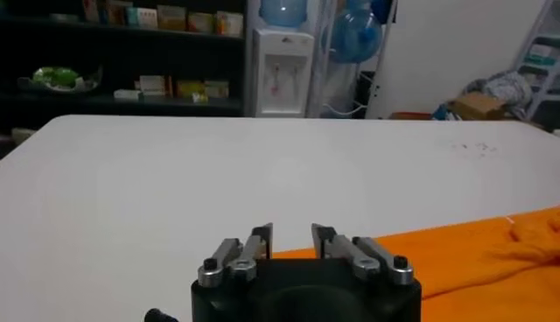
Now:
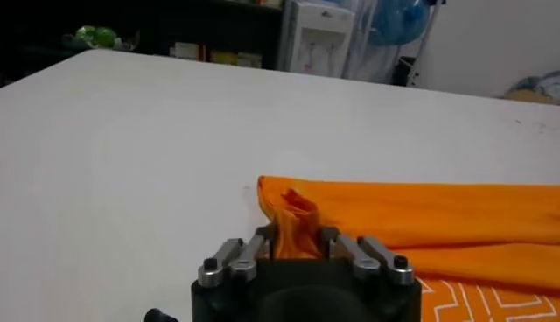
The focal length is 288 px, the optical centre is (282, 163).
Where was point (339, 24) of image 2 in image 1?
[300, 49]
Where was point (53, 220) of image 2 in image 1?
out of view
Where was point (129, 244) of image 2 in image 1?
out of view
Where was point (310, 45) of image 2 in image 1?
[274, 69]
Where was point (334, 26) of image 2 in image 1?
[296, 51]
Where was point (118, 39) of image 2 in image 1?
[79, 79]
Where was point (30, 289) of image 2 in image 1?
out of view
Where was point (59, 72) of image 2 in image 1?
[29, 150]
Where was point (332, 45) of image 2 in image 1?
[296, 68]
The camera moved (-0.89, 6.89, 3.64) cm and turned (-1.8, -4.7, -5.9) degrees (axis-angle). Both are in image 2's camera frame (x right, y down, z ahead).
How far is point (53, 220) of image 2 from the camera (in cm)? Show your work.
Same point in image 1: out of view, so can't triangulate
Depth ≈ 20.9 cm
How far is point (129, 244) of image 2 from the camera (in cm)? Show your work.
Same point in image 1: out of view, so can't triangulate
Depth ≈ 20.1 cm
